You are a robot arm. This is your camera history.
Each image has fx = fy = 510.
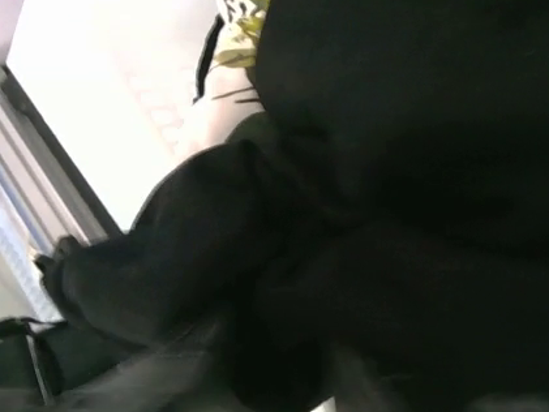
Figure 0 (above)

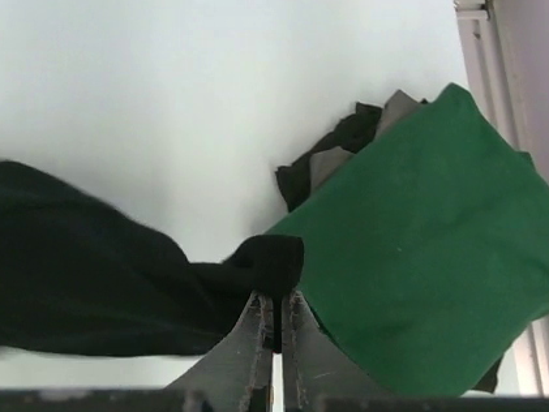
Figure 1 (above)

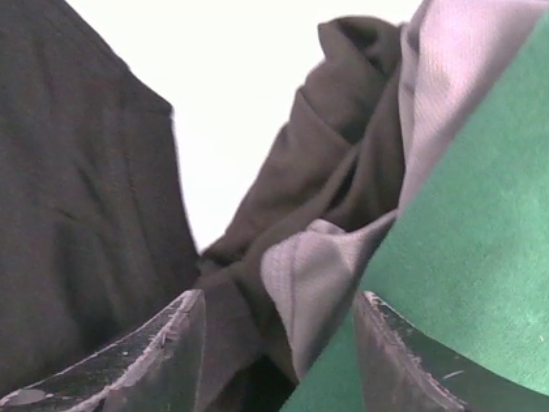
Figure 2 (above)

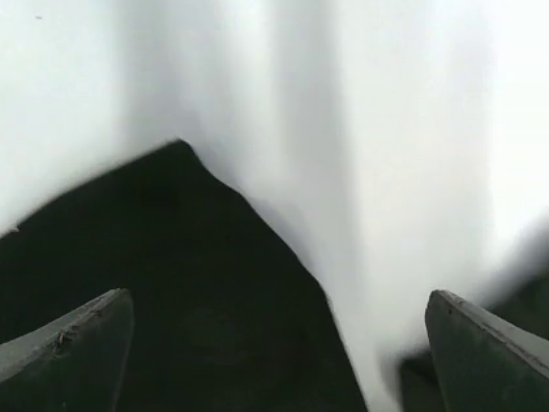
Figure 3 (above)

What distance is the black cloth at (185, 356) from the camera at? Approx. 0.217 m.
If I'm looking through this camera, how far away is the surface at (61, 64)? Approx. 0.206 m.
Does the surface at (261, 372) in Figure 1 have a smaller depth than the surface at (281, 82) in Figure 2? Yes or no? Yes.
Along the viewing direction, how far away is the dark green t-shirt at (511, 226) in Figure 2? Approx. 0.125 m.
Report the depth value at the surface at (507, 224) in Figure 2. Approx. 0.125 m.
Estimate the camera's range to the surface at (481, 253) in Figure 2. Approx. 0.127 m.
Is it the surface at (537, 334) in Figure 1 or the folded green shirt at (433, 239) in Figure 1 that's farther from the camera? The surface at (537, 334) in Figure 1.
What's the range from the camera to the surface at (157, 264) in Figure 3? Approx. 0.212 m.
